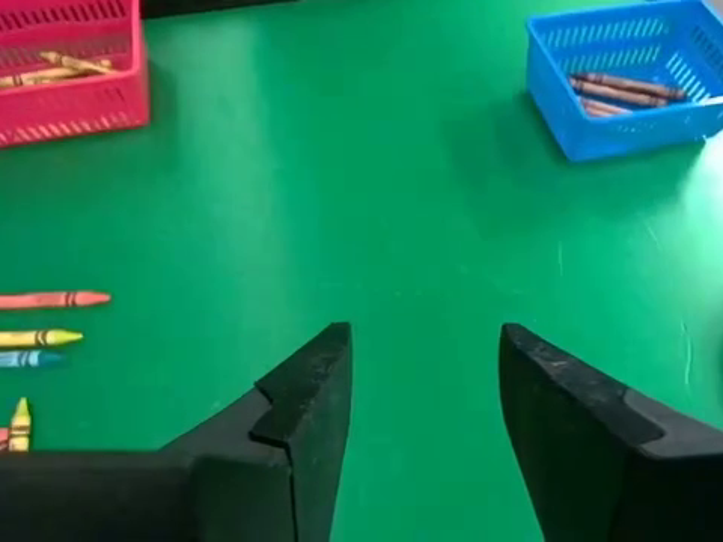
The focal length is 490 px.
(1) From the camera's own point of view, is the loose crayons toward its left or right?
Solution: Left
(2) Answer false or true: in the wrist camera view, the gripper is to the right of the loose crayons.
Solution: True
